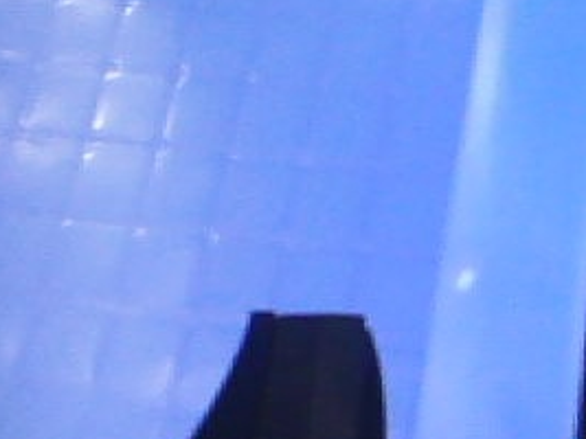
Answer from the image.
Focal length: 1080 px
What's the distance to point (218, 271) from the camera position in inches? Return JSON. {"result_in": 11.0}
Can you tell if point (141, 64) is closer to the camera than point (571, 372)? Return JSON. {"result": false}
i need the depth for point (108, 165)
Use inches. Return JSON. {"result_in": 11.6}
